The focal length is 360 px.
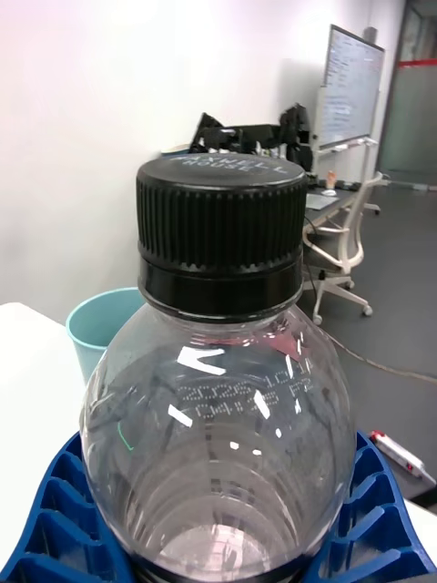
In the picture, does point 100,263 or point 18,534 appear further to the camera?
point 100,263

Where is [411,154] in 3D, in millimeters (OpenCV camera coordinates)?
(3096, -2219, 5594)

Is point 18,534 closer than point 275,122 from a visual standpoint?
Yes

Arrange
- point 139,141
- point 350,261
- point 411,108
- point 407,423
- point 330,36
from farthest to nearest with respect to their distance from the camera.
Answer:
point 411,108
point 330,36
point 350,261
point 139,141
point 407,423

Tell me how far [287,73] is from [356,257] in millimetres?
1709

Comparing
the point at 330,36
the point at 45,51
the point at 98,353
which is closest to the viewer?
the point at 98,353

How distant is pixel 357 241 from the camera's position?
246.9cm

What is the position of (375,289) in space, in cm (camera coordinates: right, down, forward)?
(126.8, -4.1, 282.1)

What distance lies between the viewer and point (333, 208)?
7.478 ft

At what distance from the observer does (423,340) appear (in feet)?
7.29

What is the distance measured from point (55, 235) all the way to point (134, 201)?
496 mm

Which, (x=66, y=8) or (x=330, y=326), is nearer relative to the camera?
(x=66, y=8)

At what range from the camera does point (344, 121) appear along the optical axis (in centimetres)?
347.1

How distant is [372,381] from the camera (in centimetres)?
190.1

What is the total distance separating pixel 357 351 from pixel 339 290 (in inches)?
21.36

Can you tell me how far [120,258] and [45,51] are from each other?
0.97 m

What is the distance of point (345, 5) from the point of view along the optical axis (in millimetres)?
3464

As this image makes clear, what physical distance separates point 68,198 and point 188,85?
1.01m

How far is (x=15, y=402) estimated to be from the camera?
0.66m

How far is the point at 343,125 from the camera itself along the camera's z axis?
348.0 cm

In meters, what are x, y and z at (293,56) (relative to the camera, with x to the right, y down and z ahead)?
(0.647, -1.973, 2.929)

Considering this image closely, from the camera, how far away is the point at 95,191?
1.74 metres

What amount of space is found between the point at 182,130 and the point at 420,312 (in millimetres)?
2019
